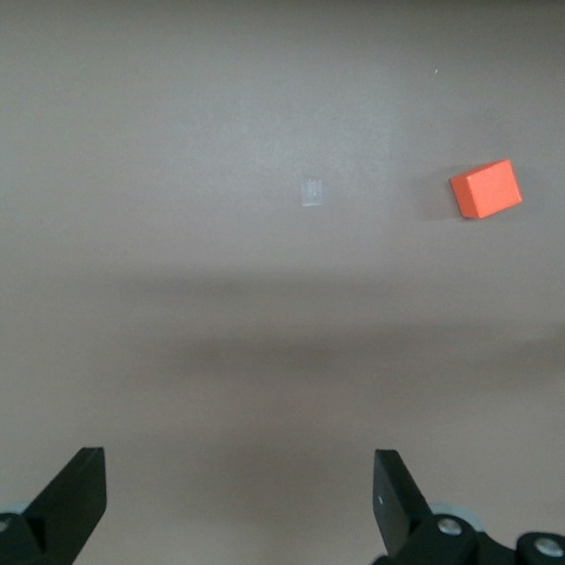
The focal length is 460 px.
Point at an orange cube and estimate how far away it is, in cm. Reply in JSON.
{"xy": [486, 188], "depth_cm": 49.2}
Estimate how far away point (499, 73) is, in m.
0.50
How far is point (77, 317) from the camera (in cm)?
56.7
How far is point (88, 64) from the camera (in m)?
0.51
